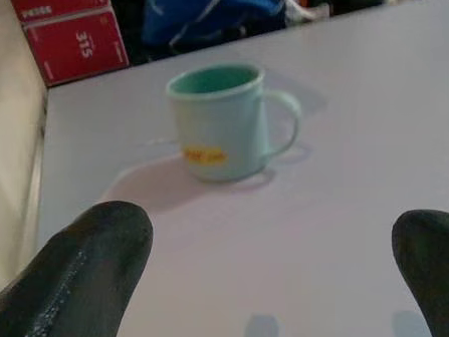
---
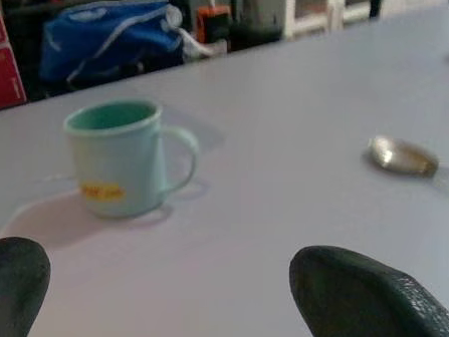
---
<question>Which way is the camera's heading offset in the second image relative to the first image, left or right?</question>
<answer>Right</answer>
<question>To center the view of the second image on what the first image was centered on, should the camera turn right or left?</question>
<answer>Left</answer>
